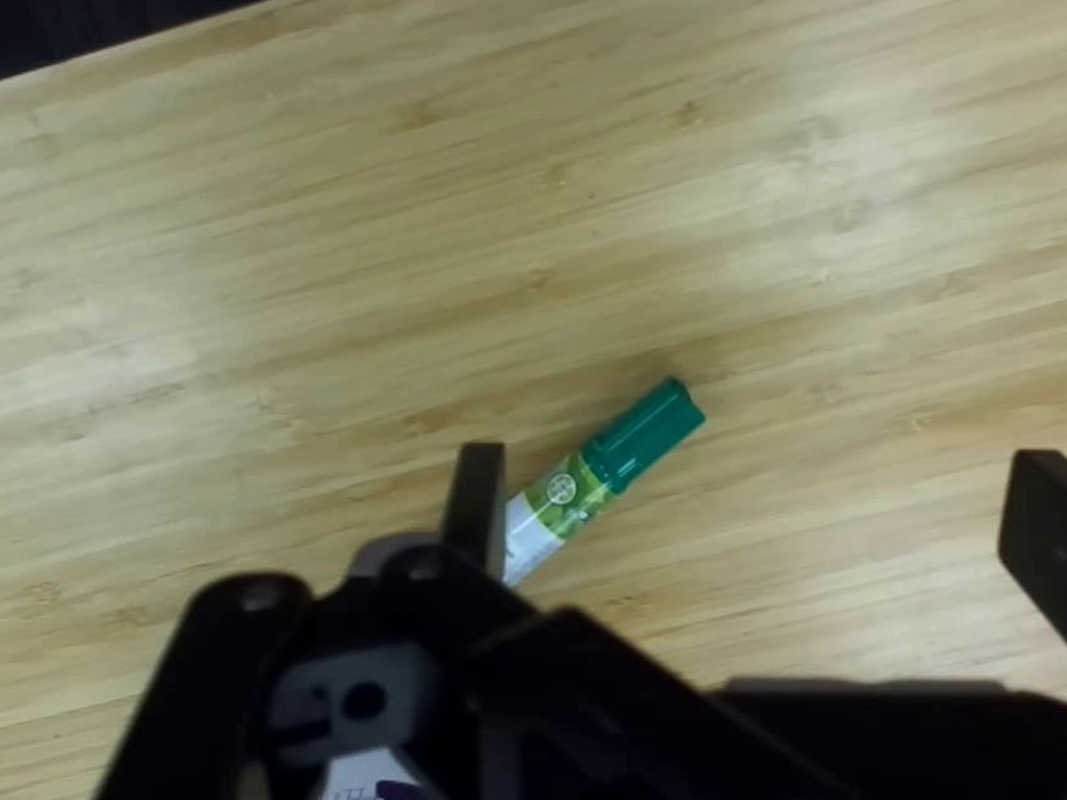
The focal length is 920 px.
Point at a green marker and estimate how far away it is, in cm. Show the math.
Location: (585, 482)
Opposite edges: (570, 455), (610, 503)
Size in the image = sqrt((610 - 570)^2 + (503 - 455)^2) = 62 px
Physical size: about 1.8 cm
Distance from the camera = focal length * physical size / size in the image = 920 * 1.8 / 62 = 26.7 cm
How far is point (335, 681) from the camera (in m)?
0.110
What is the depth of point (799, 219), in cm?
26.7
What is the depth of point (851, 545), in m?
0.294
